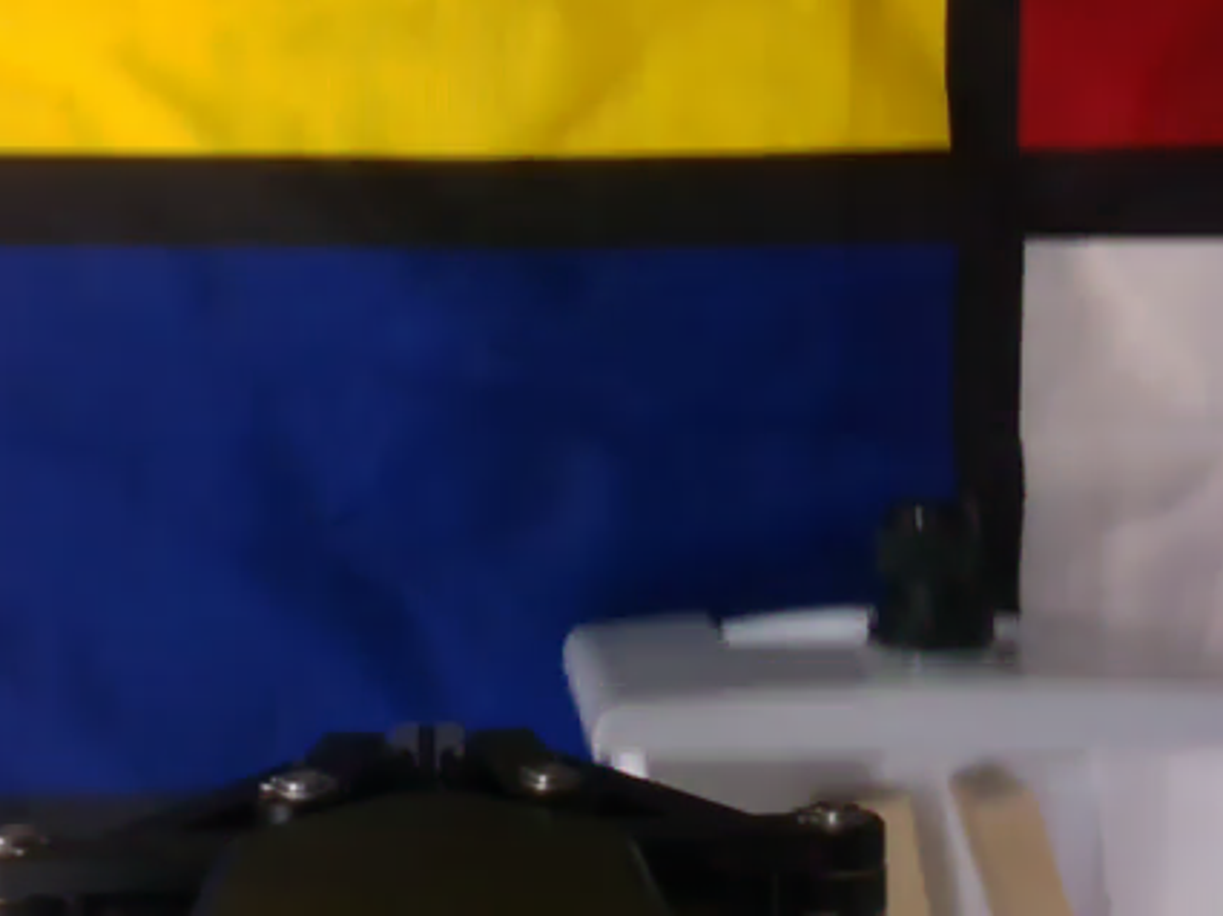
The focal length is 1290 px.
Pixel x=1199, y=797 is 2.1 inches above the work surface.
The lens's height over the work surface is 14.8 inches.
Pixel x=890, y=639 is 2.5 inches above the work surface.
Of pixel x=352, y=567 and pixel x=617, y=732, pixel x=352, y=567 is lower.
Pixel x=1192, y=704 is 3.4 inches above the work surface.
